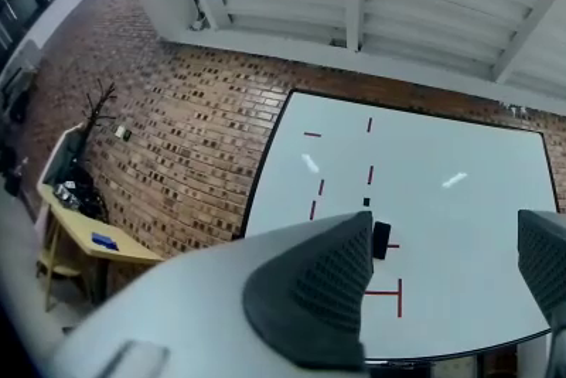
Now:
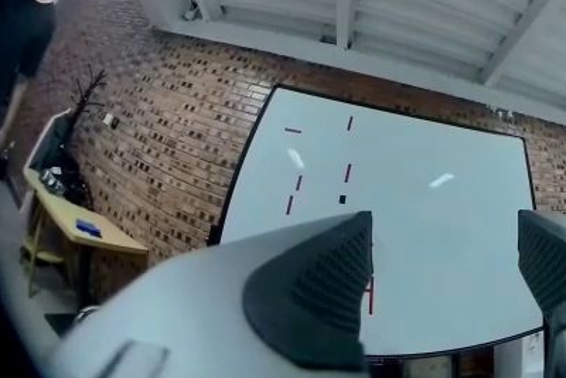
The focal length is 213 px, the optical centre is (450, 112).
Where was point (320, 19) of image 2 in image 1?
[329, 22]
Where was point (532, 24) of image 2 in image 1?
[542, 19]
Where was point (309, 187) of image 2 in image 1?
[331, 191]
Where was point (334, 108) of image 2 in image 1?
[351, 110]
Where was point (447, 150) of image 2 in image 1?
[468, 148]
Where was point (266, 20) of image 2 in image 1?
[275, 26]
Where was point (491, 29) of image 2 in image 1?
[501, 25]
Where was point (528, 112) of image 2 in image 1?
[541, 107]
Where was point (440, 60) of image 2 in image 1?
[451, 58]
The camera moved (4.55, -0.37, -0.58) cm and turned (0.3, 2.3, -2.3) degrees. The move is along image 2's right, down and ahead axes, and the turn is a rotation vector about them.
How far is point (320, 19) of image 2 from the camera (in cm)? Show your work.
In image 1: (329, 22)
Lens distortion: too large to triangulate
Depth by eye ≈ 177.9 cm
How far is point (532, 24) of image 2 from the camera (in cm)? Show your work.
In image 1: (542, 19)
Lens distortion: too large to triangulate
Depth by eye ≈ 169.0 cm
